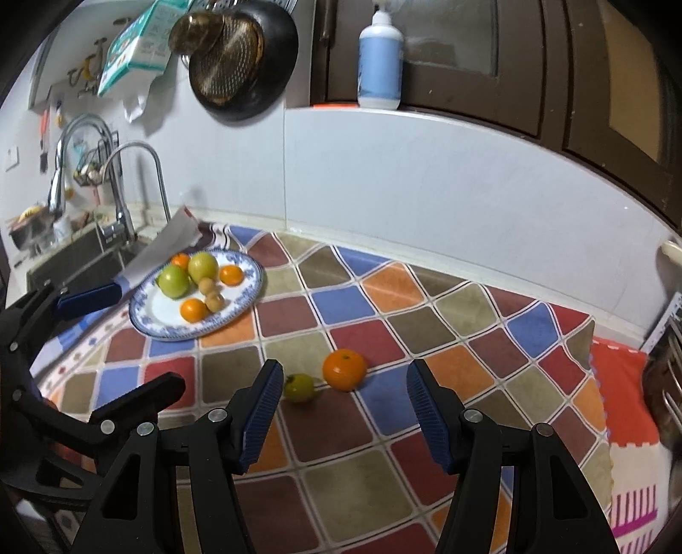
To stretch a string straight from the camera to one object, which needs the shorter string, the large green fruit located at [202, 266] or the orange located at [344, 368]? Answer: the orange
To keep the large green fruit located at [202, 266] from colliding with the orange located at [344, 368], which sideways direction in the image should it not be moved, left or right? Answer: right
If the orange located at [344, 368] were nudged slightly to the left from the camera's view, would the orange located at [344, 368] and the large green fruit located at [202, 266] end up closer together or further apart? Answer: closer together
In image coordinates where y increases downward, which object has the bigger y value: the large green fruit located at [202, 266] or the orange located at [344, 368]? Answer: the orange
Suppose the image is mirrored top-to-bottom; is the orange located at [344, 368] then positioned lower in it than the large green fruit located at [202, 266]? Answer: no
